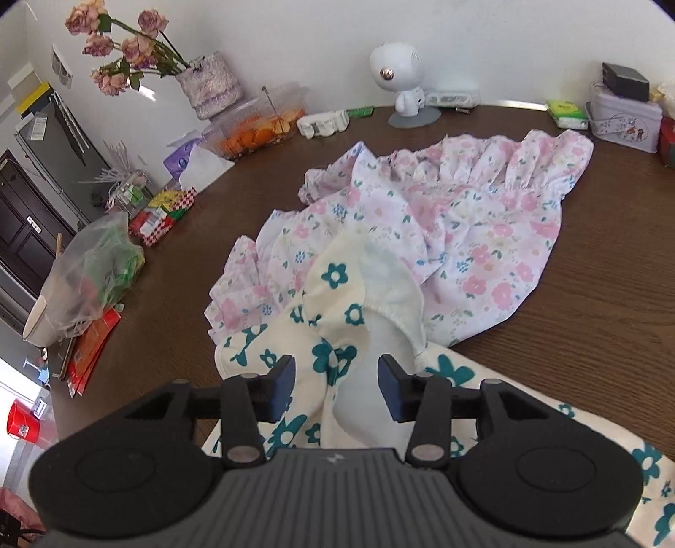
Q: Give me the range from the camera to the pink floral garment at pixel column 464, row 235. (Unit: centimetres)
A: Approximately 22.0 centimetres.
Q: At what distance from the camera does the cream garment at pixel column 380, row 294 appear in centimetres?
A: Approximately 17.5 centimetres.
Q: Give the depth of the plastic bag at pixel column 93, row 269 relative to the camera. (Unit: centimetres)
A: Approximately 43.7 centimetres.
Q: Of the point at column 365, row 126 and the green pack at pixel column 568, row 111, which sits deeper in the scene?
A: The point at column 365, row 126.
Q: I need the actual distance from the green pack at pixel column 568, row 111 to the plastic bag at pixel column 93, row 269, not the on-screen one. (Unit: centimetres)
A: Approximately 79.2 centimetres.
